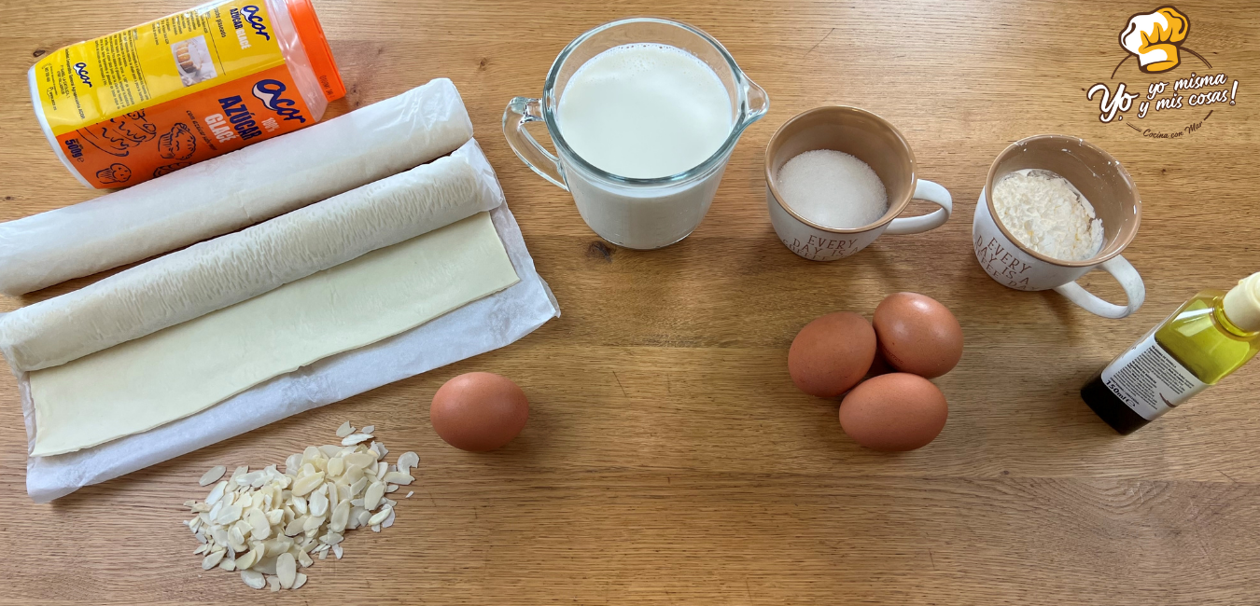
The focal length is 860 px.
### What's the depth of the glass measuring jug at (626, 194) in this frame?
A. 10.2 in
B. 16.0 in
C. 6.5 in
B. 16.0 in

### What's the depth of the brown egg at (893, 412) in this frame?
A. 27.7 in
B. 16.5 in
B. 16.5 in

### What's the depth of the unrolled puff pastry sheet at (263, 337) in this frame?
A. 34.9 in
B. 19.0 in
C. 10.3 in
B. 19.0 in

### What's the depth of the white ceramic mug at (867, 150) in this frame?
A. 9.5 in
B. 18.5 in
B. 18.5 in

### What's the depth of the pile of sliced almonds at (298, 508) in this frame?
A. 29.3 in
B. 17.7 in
B. 17.7 in

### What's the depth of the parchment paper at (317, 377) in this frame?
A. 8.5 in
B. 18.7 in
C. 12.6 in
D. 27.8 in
B. 18.7 in

